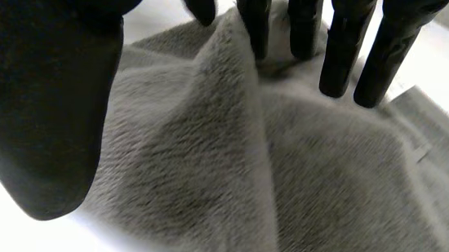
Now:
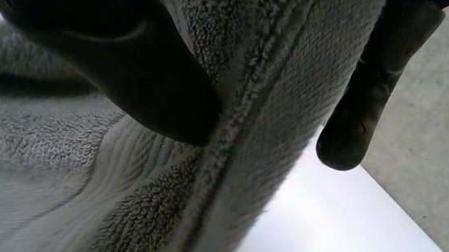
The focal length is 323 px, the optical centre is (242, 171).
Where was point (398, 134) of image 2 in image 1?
out of view
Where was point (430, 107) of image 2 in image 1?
out of view
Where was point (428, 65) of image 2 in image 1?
out of view
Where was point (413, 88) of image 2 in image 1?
out of view
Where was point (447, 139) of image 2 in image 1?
out of view
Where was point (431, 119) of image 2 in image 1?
out of view
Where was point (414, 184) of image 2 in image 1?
out of view
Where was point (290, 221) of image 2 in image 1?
out of view
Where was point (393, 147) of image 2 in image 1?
out of view
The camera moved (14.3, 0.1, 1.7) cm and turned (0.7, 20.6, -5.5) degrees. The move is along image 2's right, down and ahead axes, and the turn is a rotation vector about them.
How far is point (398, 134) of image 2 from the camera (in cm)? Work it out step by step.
Same point in image 1: out of view, so can't triangulate
Depth ≈ 58.1 cm
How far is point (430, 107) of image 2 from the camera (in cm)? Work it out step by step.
Same point in image 1: out of view, so can't triangulate
Depth ≈ 54.2 cm
